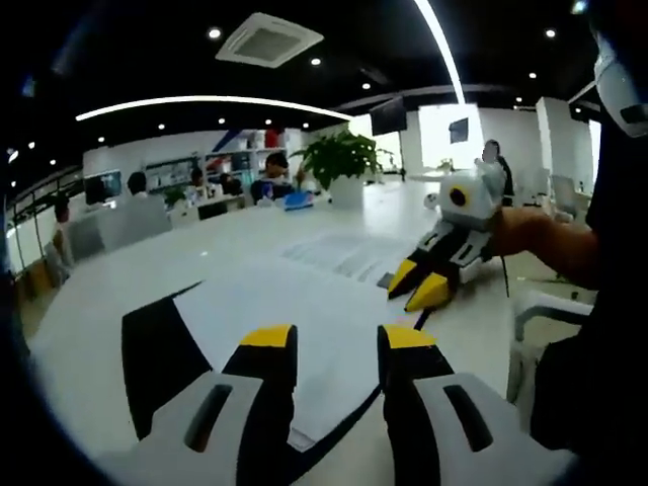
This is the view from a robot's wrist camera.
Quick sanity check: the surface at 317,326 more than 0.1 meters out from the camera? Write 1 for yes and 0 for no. 1
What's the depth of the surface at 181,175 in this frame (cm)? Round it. It's roughly 391 centimeters from the lens.
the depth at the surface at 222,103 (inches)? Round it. Estimated at 146 inches.
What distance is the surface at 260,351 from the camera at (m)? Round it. It's about 0.08 meters away.
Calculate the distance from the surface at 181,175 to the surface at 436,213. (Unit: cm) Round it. Looks like 524 centimeters.
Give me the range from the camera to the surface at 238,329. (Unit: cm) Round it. 20 centimeters from the camera.
